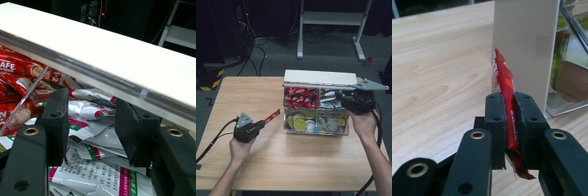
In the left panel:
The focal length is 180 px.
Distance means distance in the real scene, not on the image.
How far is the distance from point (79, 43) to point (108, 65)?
0.041 metres

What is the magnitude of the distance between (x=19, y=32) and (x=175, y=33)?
1785mm

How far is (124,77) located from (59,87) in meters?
0.106

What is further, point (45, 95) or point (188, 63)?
point (45, 95)

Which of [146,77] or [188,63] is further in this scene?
[188,63]

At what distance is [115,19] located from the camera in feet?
5.454

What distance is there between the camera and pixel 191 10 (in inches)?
65.62

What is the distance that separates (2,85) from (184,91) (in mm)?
142

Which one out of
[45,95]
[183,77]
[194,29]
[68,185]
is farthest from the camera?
[194,29]

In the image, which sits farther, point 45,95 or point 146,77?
point 45,95

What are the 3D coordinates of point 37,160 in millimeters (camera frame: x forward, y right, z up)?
(55, -19, -20)

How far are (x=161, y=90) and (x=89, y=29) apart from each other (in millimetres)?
103

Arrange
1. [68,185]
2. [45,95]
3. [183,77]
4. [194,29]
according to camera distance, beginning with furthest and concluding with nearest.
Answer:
[194,29], [45,95], [183,77], [68,185]

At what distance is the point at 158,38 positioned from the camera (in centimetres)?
185.7

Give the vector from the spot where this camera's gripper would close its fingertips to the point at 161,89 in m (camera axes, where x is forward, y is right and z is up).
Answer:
(0.011, 0.046, 0.012)

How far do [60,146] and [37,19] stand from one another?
0.558 ft

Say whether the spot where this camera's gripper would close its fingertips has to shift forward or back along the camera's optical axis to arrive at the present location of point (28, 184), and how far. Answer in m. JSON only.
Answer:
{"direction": "back", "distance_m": 0.065}

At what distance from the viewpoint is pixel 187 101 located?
0.117 m

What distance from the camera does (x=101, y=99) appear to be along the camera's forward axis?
0.151 metres

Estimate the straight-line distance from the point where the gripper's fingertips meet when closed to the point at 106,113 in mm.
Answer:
25

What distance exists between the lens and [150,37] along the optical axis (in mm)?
1755

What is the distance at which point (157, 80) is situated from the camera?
0.430 feet

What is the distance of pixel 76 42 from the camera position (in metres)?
0.160

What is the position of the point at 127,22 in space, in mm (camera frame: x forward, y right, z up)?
(1598, 258, 666)

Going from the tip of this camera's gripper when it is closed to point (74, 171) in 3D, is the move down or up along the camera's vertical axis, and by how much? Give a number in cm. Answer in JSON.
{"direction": "down", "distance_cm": 4.6}

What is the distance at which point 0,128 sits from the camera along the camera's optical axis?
0.466ft

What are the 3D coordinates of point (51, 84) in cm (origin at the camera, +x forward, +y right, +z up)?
(20.9, -5.6, 1.6)
